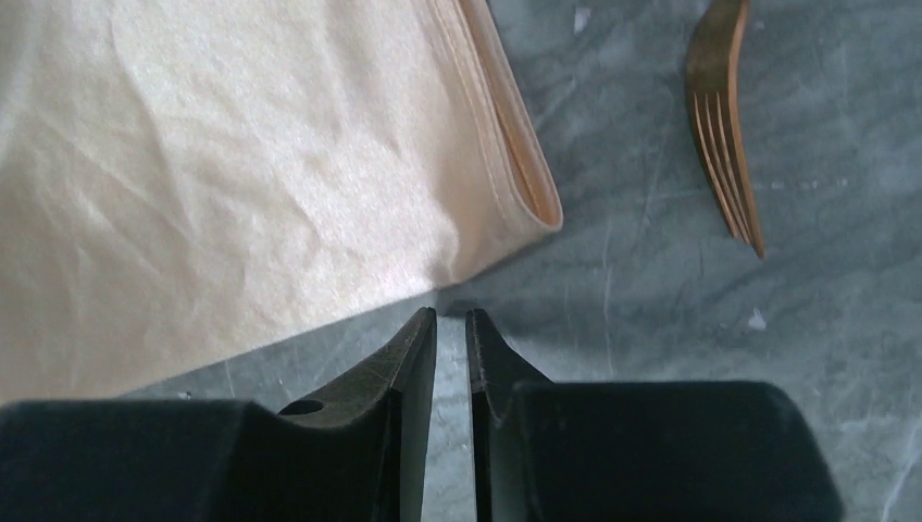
[INFO] side shift to align with the cloth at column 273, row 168 (m; positive means right): -0.060
[INFO] side shift to align with the fork (m; positive means right): 0.059
[INFO] end effector to the cloth axial (m): 0.042
[INFO] the fork depth from viewpoint (m): 0.103
